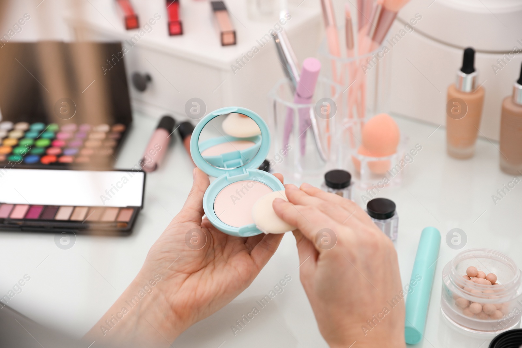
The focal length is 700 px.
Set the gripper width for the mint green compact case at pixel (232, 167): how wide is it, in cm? 8.3 cm.
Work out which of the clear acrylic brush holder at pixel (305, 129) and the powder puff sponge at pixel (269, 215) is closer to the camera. The powder puff sponge.
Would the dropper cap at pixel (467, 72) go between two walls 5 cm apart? Yes.
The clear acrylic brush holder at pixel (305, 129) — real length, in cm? 11.5 cm.
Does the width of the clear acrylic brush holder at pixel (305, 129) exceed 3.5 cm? Yes.
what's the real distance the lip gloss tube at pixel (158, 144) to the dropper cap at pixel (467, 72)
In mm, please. 354 mm.
